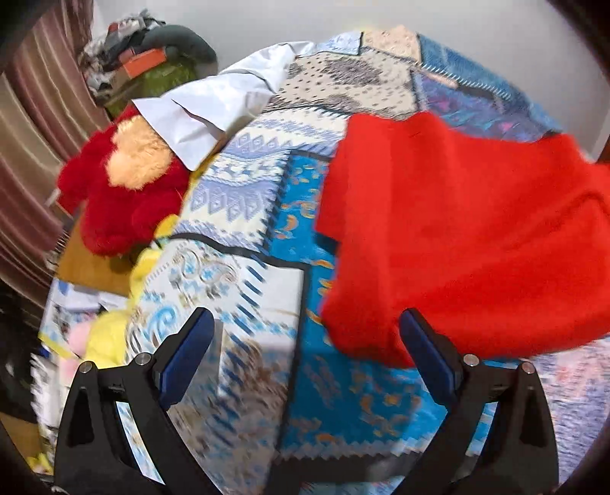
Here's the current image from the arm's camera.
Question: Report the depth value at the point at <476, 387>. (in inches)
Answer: 1.9 inches

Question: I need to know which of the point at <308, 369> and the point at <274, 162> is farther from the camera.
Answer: The point at <274, 162>

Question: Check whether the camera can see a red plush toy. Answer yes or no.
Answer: Yes

